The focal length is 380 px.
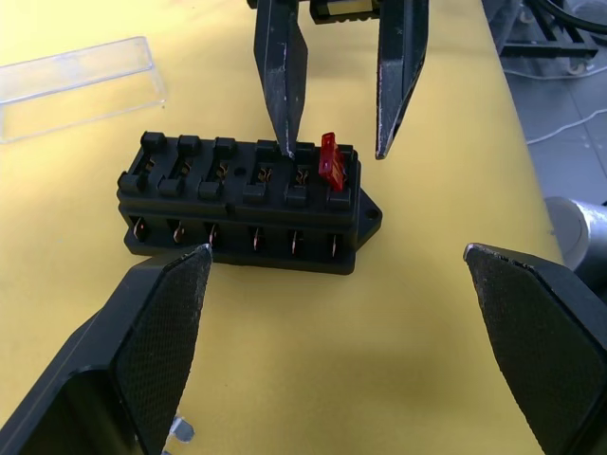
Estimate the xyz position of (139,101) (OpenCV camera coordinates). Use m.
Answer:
(-0.095, -0.070, 0.218)

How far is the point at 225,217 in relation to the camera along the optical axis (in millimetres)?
142

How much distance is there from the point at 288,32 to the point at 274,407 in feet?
0.440

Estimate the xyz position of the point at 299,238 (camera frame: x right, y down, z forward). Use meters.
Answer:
(-0.001, 0.007, 0.144)

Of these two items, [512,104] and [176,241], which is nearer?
[176,241]

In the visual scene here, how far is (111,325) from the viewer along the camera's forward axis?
0.199ft

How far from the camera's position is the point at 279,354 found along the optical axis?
0.438 ft

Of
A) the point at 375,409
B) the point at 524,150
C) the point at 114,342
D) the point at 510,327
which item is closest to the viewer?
the point at 114,342

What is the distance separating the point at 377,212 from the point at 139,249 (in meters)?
0.100

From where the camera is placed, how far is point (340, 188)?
5.43 inches

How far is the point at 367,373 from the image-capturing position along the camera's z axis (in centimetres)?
12.6

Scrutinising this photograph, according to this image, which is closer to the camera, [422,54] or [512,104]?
[422,54]

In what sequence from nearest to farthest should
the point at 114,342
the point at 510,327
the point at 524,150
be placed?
the point at 114,342, the point at 510,327, the point at 524,150

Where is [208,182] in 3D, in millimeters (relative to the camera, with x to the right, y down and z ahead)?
(-35, -14, 140)

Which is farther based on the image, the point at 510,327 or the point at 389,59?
the point at 389,59

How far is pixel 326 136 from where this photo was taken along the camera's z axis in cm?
14.4

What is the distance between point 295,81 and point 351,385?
11.4 cm

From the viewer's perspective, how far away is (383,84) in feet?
0.422

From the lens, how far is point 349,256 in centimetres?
14.6

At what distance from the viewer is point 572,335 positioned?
0.063 meters

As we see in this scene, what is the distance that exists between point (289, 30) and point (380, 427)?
0.143 metres

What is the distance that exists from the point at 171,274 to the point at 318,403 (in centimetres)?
7.6

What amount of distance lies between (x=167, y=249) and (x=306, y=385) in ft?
0.251
